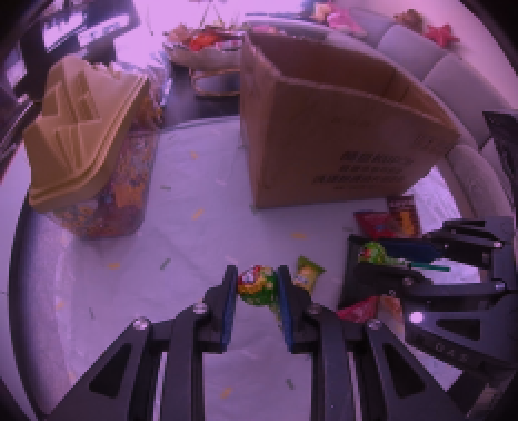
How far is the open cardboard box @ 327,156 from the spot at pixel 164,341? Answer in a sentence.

The distance is about 16 centimetres.

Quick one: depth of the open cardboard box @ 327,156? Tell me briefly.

15 centimetres.

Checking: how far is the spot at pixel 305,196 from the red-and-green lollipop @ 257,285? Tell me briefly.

13 centimetres or so.

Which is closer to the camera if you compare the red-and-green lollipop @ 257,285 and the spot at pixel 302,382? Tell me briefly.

the red-and-green lollipop @ 257,285

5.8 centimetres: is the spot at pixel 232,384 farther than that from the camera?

Yes.

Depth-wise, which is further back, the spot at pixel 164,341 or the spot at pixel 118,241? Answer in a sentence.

The spot at pixel 118,241 sits farther back.

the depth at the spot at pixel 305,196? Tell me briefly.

Approximately 21 centimetres.

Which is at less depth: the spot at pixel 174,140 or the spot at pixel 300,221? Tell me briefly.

The spot at pixel 300,221.

